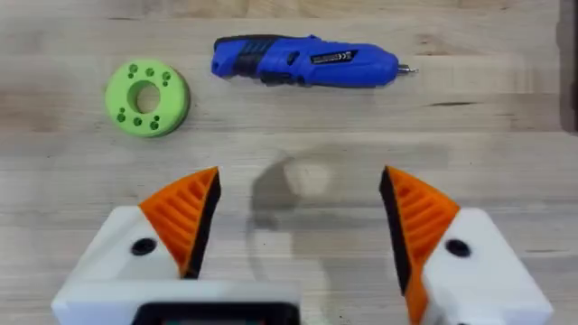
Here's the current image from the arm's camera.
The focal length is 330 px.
[request] To grasp the blue electric screwdriver, what opening width is needed (centimetres)? Roughly is fine. Digits only.
[reply] 5
[request] The round green disc width (centimetres)? Roughly is fine. Digits only.
[reply] 9
[request] Quick question, how long is the blue electric screwdriver (centimetres)? Roughly is fine. Digits only.
[reply] 20
[request] Calculate the distance from the round green disc at (141, 73) to the blue electric screwdriver at (280, 59). [centimetres] Roughly is fine. Digits only.
[reply] 16
